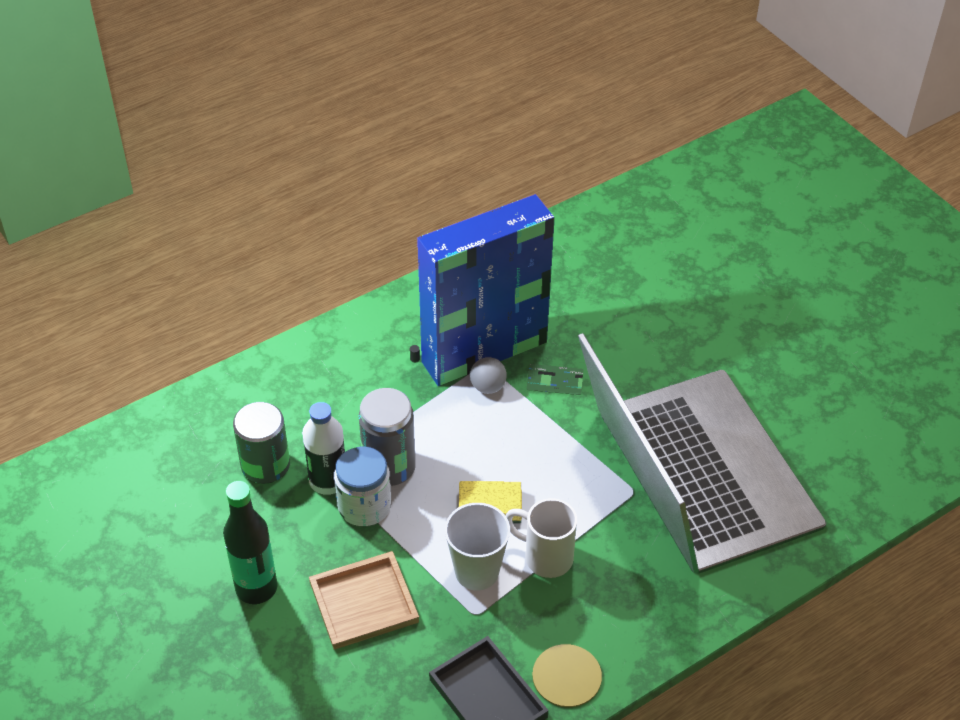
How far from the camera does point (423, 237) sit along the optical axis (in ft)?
7.263

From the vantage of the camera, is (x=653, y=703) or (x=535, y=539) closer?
(x=535, y=539)

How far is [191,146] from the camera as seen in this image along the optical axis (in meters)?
3.889

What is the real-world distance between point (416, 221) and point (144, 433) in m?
1.501

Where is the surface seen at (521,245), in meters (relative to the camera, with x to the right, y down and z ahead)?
(0.061, -0.169, 2.252)

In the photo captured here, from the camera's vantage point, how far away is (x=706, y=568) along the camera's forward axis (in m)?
2.167

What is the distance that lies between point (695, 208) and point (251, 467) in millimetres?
931

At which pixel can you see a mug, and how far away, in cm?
[548,524], 217.7 cm

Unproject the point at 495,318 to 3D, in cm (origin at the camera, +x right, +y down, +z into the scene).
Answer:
(2.4, -6.4, 234.4)

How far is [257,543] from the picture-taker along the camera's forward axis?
2032 millimetres

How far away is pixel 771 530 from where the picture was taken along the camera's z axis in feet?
7.241

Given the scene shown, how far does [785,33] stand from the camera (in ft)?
13.640

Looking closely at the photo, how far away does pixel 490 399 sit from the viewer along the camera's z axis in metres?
2.375

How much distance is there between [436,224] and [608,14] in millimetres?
963

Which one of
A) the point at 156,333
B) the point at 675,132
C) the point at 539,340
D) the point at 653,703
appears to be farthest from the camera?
the point at 675,132

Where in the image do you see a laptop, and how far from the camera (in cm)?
(706, 466), 228.0 cm

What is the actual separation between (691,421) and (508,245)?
0.398 m

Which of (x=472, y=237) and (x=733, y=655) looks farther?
(x=733, y=655)

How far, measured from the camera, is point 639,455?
7.064 feet
